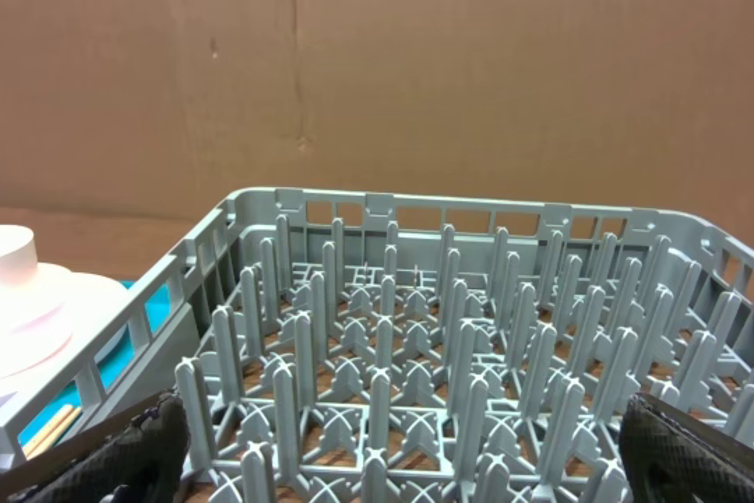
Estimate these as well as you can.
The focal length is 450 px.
From the end effector fingertips to the dish rack at [408, 344] it is 28.6cm.
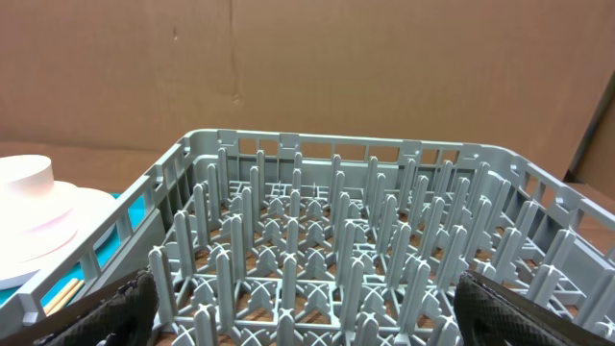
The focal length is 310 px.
From the end effector fingertips to the dish rack at [308, 236] it is 28.6cm.
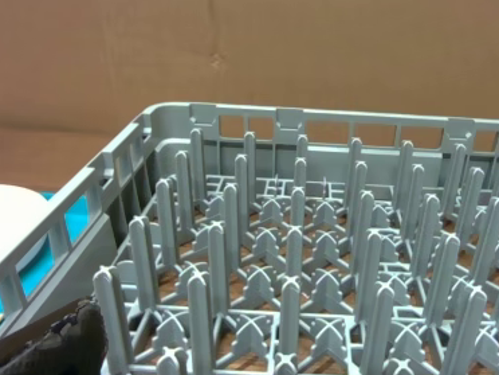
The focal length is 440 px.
From the end effector fingertips to the dish rack at [317, 253] it is 28.6cm.
